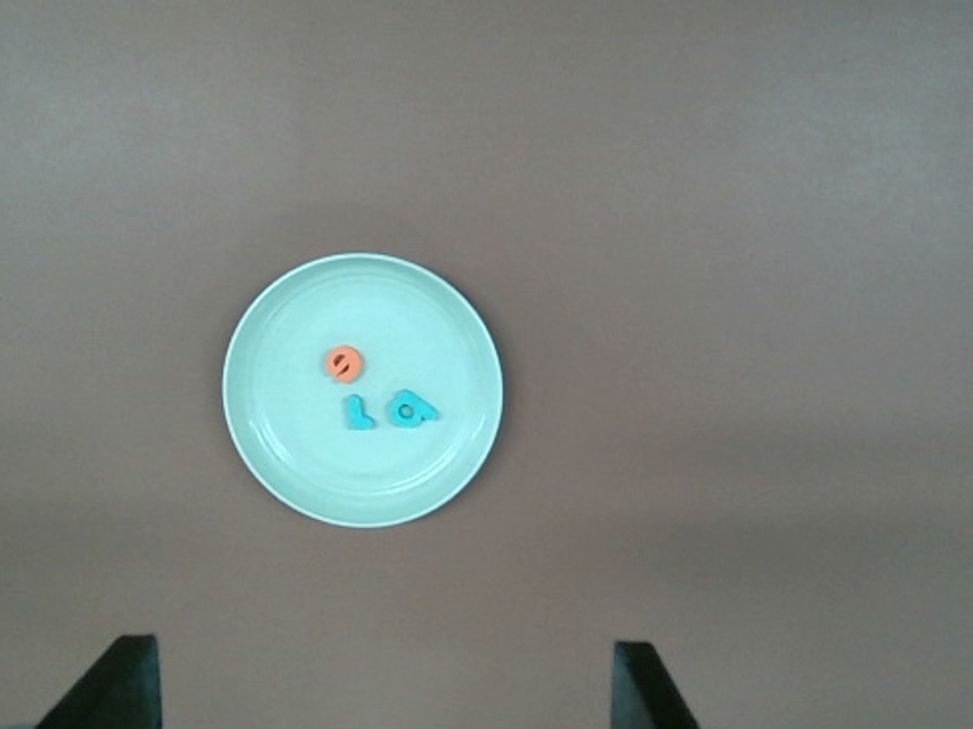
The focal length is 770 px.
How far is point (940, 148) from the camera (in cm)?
53.3
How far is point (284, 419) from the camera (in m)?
0.567
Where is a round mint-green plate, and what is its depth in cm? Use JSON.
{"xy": [361, 453], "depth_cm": 57.2}
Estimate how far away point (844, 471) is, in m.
0.572
